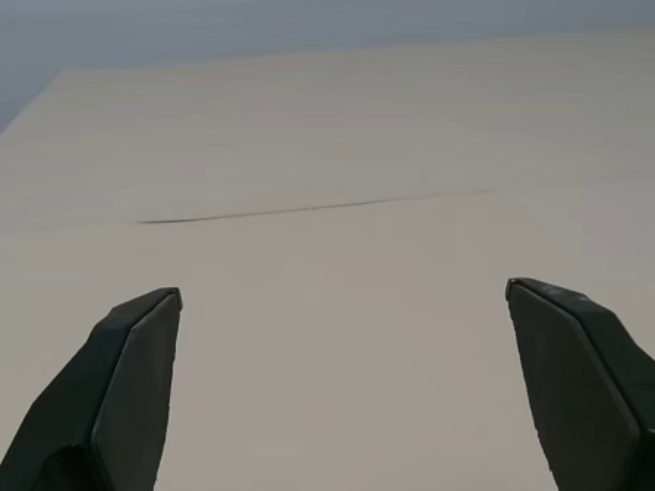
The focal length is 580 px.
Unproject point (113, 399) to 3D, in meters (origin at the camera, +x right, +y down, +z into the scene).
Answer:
(-0.032, 0.023, 0.085)

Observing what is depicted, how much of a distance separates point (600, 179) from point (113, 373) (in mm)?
457

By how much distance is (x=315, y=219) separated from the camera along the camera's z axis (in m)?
0.416

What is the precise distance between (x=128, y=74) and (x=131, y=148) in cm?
32.8

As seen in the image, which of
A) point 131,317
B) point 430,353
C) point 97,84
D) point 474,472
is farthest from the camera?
point 97,84

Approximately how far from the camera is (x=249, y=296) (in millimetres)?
331

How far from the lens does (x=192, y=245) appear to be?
386mm

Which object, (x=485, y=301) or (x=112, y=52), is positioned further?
(x=112, y=52)

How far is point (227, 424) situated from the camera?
244mm

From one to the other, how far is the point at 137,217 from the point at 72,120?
0.283m

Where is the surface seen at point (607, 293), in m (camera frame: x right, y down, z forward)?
(0.157, 0.028, 0.329)

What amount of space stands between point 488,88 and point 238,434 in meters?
0.570

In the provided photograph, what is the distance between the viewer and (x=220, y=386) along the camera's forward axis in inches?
10.43

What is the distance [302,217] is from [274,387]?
0.176m

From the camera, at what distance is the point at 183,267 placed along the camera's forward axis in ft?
1.184

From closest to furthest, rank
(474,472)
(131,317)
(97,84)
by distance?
1. (131,317)
2. (474,472)
3. (97,84)

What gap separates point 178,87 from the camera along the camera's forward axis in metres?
0.748

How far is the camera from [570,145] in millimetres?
528

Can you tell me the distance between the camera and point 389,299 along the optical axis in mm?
328

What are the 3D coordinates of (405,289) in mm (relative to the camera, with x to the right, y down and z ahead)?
(45, 26, 337)

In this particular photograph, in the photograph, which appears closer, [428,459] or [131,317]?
[131,317]

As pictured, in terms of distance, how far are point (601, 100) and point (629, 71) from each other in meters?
0.144

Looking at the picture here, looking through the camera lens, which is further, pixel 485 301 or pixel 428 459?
pixel 485 301
